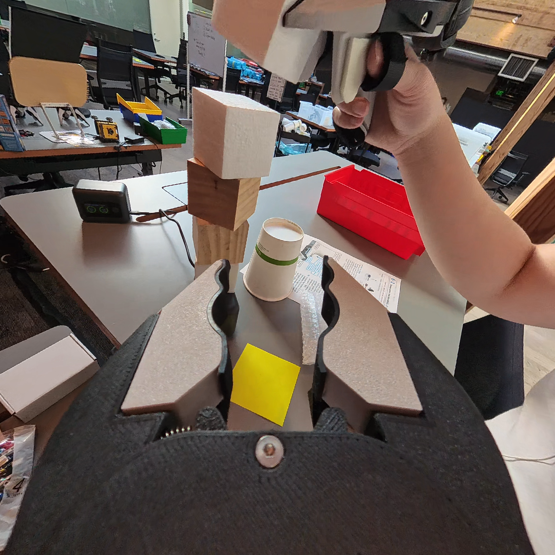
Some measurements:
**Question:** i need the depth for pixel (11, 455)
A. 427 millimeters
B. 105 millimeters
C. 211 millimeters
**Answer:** A

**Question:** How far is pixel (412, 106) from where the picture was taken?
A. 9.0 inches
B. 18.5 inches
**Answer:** A

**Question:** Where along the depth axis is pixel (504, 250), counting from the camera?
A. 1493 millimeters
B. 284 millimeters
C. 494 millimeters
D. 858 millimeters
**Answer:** B

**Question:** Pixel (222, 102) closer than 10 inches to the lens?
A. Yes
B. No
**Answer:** A

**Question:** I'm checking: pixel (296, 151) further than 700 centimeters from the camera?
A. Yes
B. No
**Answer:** B

